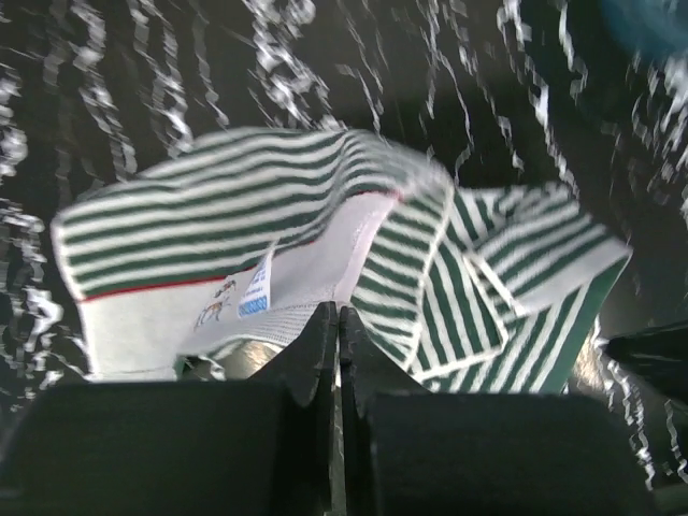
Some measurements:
<question>Depth of the surface at column 43, row 238 from the viewer?</question>
<answer>37.5 cm</answer>
<question>What is the distance between the surface at column 582, row 77 and the surface at column 643, row 406, measured point to point?</question>
<answer>30.0 cm</answer>
<question>distance from camera to the surface at column 582, row 77?</question>
<answer>37.1 cm</answer>
<question>Estimate the distance from the camera to the surface at column 95, row 159.</question>
<answer>37.5 cm</answer>
<question>distance from camera to the surface at column 643, row 406?</question>
<answer>37.1 cm</answer>
<question>I want to know how far the surface at column 39, row 62 is from the camera.</question>
<answer>37.5 cm</answer>
